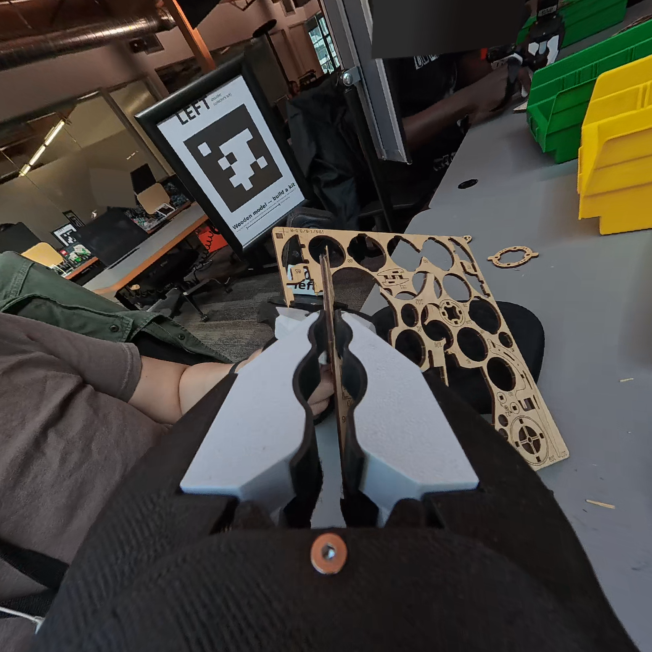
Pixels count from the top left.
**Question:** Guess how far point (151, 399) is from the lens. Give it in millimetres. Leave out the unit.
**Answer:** 407

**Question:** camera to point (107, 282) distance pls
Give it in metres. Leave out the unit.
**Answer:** 1.762

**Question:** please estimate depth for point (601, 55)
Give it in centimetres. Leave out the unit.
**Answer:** 53.6

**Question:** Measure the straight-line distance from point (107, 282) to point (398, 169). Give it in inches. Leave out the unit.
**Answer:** 64.8

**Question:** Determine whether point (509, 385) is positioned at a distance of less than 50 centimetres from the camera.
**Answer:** Yep.

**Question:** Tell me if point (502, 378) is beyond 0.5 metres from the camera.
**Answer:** Nope.

